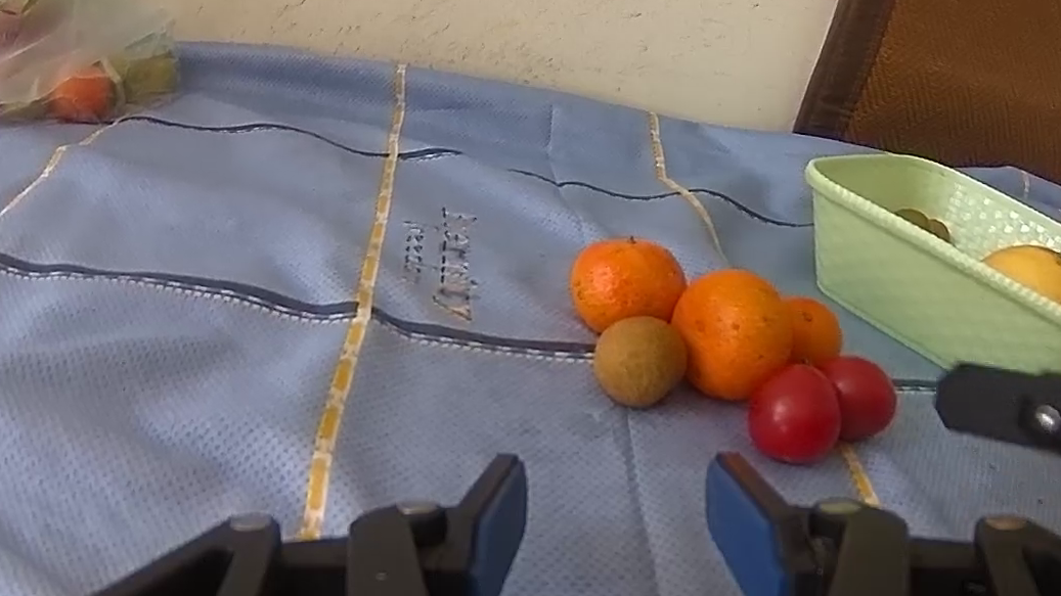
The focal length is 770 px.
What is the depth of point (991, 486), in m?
0.240
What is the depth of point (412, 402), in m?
0.208
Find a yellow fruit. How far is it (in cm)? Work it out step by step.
Position in the image: (639, 360)
Edges: (605, 393), (672, 326)
Span in pixels = √((672 − 605)² + (393 − 326)²) = 95 px
Physical span ≈ 2.9 cm
Distance = focal length × physical span / span in pixels = 770 × 2.9 / 95 = 23.5 cm
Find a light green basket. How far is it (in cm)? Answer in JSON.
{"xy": [924, 290], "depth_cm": 30.4}
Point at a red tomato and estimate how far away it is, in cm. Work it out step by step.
Position in the image: (793, 415)
Edges: (794, 364), (794, 462)
Span in pixels = 462 − 364 = 98 px
Physical span ≈ 3.0 cm
Distance = focal length × physical span / span in pixels = 770 × 3.0 / 98 = 23.6 cm
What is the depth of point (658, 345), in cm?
22.8
